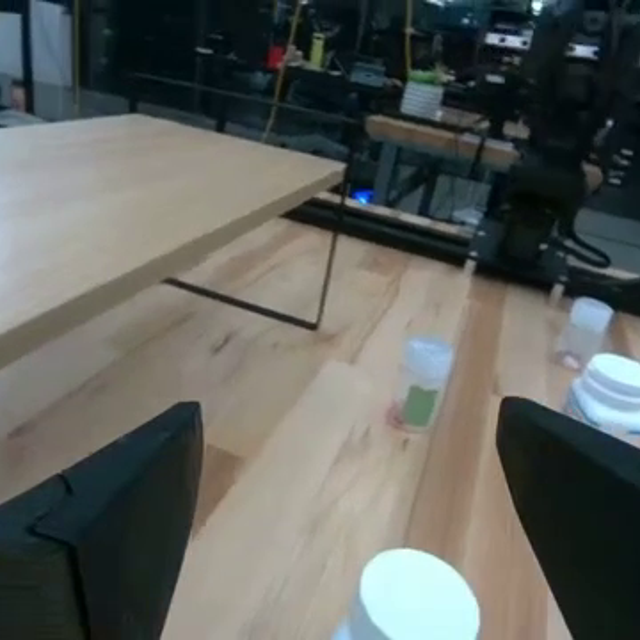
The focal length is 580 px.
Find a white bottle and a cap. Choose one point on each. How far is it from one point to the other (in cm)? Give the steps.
White bottle: at (589, 319), depth ~ 54.5 cm
Cap: at (416, 603), depth ~ 17.9 cm
Difference in the image plane ~ 25.8 cm
Depth difference = 54.5 - 17.9 = 36.6 cm
Distance = sqrt(difference in the image plane**2 + depth difference**2) = sqrt(25.8**2 + 36.6**2) = 44.8 cm
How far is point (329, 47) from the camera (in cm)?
312.9
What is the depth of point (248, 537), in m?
0.299
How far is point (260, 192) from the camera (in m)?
0.333
